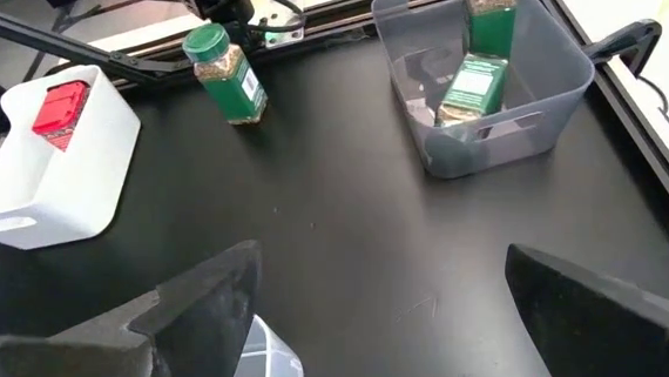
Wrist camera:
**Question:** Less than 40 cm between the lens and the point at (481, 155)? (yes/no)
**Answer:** Yes

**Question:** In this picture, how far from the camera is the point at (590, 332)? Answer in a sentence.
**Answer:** The point at (590, 332) sits 7.2 cm from the camera.

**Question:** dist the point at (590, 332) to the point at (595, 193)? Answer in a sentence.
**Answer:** A straight line from the point at (590, 332) to the point at (595, 193) would be 28.9 cm long.

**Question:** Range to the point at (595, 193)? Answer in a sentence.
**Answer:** The picture puts the point at (595, 193) at a depth of 30.6 cm.

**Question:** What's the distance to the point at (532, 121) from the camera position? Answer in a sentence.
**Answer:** The point at (532, 121) sits 29.1 cm from the camera.

